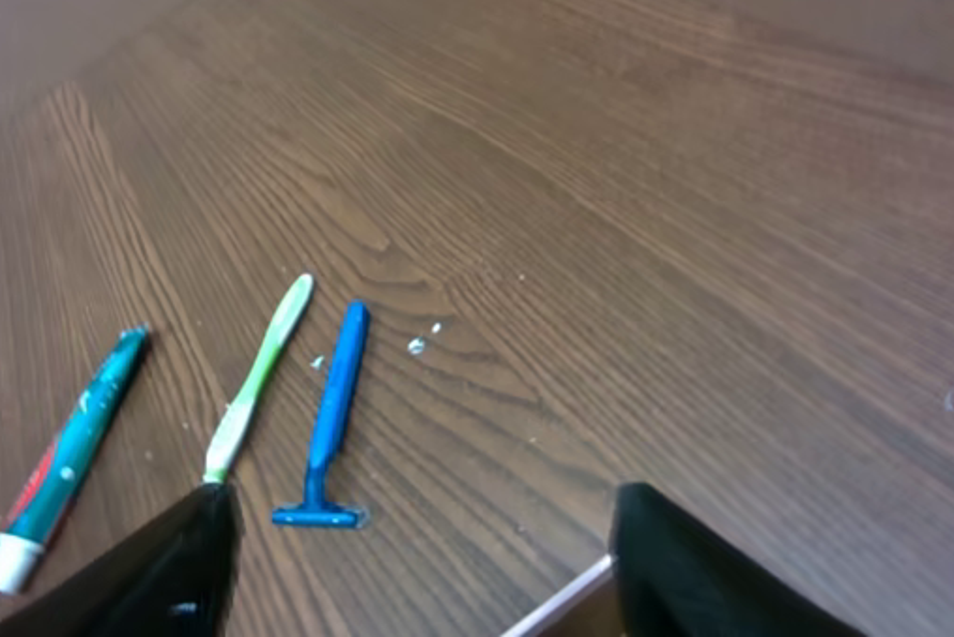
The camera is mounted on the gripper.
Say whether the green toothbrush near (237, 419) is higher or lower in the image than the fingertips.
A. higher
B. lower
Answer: A
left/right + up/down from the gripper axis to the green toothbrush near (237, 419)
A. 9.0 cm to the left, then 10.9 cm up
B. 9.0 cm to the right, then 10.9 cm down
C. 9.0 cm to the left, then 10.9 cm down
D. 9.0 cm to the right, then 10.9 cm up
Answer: C
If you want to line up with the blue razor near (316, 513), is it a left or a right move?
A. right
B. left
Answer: B
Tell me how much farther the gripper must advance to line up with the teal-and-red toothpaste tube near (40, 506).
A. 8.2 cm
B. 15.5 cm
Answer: B
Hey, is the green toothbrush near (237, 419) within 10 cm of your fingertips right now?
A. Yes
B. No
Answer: B
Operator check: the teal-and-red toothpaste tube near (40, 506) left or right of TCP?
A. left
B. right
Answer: A
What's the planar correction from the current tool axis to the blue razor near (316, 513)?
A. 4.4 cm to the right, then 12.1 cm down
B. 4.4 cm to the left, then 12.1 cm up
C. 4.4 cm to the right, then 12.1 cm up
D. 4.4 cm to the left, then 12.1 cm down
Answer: D
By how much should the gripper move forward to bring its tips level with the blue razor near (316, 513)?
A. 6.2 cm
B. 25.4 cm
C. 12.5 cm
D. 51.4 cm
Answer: C
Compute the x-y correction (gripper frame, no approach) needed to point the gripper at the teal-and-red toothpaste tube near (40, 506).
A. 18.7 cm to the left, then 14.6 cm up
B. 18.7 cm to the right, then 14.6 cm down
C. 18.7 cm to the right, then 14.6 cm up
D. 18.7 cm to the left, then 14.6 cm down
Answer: D
